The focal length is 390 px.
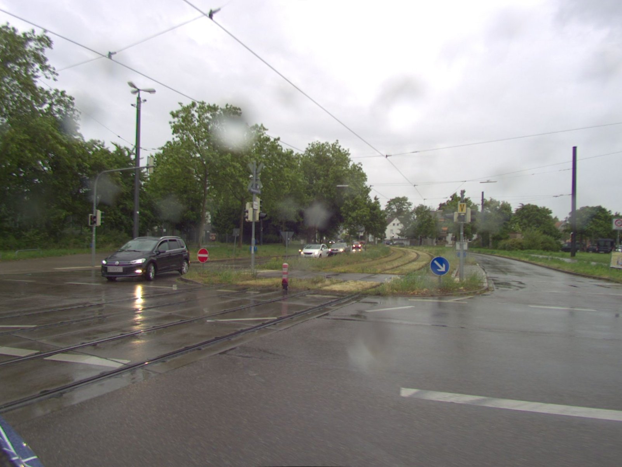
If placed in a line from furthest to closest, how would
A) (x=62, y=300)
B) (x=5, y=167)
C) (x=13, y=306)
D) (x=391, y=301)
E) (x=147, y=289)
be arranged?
1. (x=5, y=167)
2. (x=147, y=289)
3. (x=391, y=301)
4. (x=62, y=300)
5. (x=13, y=306)

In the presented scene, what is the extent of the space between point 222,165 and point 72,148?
1026cm

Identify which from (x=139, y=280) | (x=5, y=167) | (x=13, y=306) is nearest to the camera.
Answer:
(x=13, y=306)

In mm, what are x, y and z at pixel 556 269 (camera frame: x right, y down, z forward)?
(16097, 2291, 25675)

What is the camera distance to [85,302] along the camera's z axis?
9722mm

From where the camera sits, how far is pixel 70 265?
23226 mm

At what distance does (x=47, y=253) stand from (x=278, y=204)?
2846cm

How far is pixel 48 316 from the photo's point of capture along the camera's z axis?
778cm

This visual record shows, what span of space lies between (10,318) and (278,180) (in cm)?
3411

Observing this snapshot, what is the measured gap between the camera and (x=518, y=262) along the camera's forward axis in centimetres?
3813

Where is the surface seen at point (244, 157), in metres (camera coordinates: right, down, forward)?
(-5.65, -6.28, 32.86)

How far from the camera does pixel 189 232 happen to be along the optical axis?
160ft

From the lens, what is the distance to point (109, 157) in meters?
35.9

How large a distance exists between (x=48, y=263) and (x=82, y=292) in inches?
603

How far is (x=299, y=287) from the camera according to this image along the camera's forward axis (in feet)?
42.1

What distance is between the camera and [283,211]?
173ft

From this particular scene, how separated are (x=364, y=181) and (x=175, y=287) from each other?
50645 millimetres

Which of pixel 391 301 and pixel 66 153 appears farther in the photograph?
pixel 66 153

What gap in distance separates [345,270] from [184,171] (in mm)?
16582

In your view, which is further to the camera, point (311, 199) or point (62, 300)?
point (311, 199)

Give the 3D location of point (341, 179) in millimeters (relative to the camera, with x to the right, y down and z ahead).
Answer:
(4330, -7304, 54414)

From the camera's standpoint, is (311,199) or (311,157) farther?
(311,157)

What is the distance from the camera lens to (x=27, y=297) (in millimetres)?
10419
